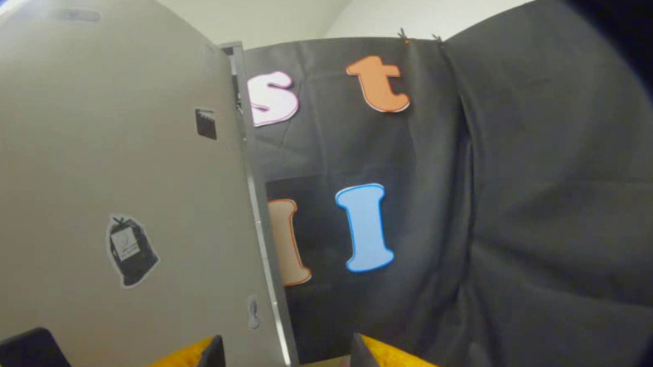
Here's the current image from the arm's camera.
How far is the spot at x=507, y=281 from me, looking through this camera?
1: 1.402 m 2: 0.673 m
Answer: 2
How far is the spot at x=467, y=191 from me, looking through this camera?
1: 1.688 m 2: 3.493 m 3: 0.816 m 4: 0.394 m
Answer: 3
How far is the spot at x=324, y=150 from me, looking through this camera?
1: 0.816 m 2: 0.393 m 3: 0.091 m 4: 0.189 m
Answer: 1
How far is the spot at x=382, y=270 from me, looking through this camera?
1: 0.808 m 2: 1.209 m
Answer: 1
